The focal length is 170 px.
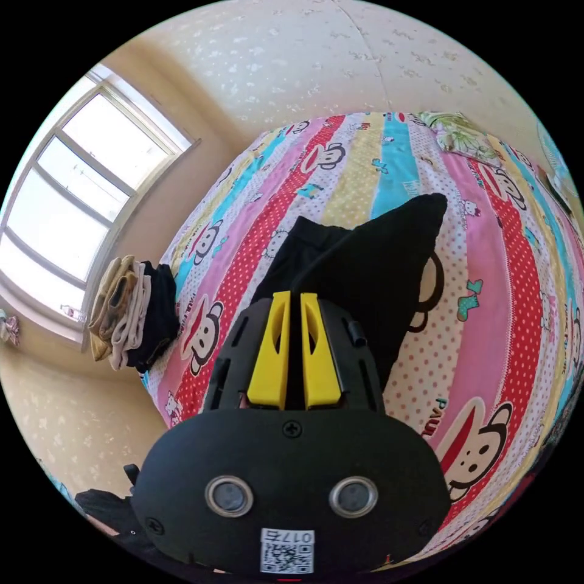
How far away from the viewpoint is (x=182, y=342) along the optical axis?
393 millimetres

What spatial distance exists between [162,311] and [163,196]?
0.90m

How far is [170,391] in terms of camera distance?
1.130ft

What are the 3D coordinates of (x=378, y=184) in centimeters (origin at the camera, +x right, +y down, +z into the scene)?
(19.5, -25.6, 30.0)

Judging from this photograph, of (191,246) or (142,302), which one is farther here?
(191,246)

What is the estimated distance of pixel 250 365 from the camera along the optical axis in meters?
0.07

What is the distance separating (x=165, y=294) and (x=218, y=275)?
0.20 meters

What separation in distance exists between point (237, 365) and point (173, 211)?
124.0 centimetres

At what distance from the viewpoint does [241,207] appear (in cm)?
48.8

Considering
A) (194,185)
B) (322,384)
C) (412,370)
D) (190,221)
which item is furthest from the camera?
(194,185)

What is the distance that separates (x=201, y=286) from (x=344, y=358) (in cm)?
45.7

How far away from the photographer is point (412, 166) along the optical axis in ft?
0.92

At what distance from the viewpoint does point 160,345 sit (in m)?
0.38

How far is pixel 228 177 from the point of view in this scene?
25.95 inches

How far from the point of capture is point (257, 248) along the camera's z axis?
0.38 metres

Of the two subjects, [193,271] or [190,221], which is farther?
[190,221]

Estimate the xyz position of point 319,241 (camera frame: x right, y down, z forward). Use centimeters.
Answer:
(4.9, -9.6, 27.7)

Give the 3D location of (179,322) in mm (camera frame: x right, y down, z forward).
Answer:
(-320, 66, 427)

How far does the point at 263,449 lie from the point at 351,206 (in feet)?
1.25

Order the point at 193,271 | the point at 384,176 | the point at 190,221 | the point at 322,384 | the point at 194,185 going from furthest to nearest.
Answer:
the point at 194,185 > the point at 190,221 > the point at 193,271 > the point at 384,176 > the point at 322,384

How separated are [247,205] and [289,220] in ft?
0.67

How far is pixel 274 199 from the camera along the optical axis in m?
0.42

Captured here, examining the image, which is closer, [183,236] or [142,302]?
[142,302]
